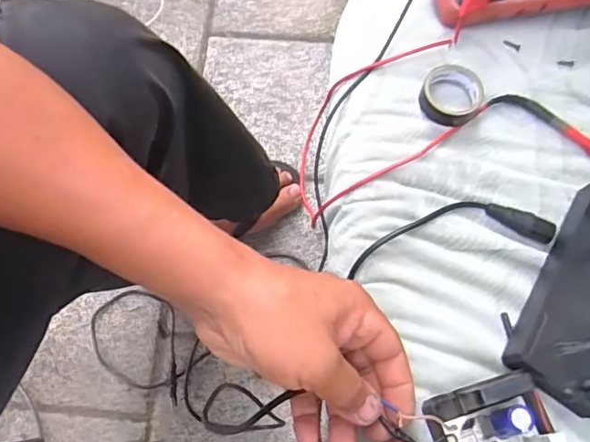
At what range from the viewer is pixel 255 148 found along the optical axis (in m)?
0.58

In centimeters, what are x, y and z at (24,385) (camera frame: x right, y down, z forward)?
(-37.8, 23.0, 77.8)

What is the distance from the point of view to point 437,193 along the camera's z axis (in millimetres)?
445

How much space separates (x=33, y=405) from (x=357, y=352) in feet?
1.95

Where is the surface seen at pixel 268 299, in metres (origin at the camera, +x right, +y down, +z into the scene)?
(-0.015, 0.045, 0.315)

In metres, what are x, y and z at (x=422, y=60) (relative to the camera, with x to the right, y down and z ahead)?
(0.109, -0.138, 0.478)

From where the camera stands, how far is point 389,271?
0.43 metres

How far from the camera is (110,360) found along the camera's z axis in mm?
789

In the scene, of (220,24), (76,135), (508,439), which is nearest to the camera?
(76,135)

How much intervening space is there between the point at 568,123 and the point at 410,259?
196 millimetres

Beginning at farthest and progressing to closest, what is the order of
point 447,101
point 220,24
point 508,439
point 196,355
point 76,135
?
point 220,24 > point 196,355 > point 447,101 > point 508,439 > point 76,135

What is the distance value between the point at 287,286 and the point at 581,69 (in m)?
0.36

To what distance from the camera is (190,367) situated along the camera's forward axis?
0.78 meters

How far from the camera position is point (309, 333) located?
1.028 feet

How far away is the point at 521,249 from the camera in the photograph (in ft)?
1.43

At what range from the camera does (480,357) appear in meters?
0.41

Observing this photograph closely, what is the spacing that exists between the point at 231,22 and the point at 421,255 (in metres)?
0.67

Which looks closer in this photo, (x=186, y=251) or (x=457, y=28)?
(x=186, y=251)

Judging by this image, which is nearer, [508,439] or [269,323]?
[269,323]

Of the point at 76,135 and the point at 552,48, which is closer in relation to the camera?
the point at 76,135

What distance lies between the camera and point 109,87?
1.163ft

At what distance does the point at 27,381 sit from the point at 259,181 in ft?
1.49

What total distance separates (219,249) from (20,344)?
193mm
